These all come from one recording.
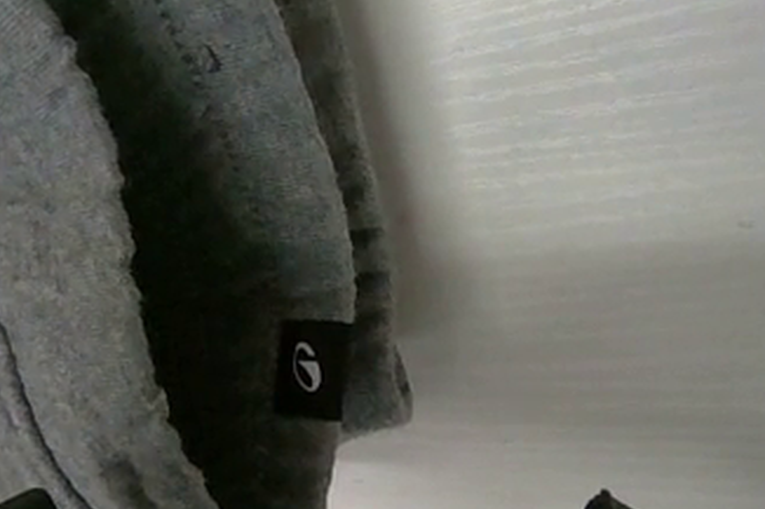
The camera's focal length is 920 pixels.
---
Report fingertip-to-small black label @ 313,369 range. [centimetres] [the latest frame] About 2.9 cm
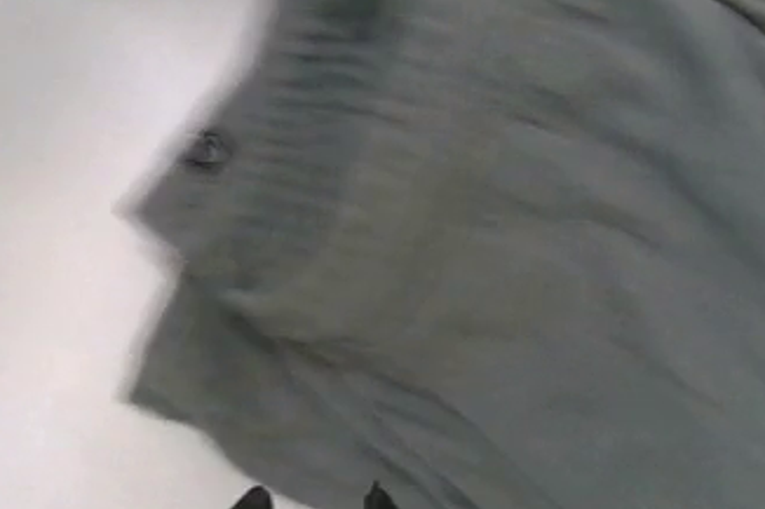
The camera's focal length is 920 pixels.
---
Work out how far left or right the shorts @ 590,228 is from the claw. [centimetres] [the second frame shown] 8.8 cm right
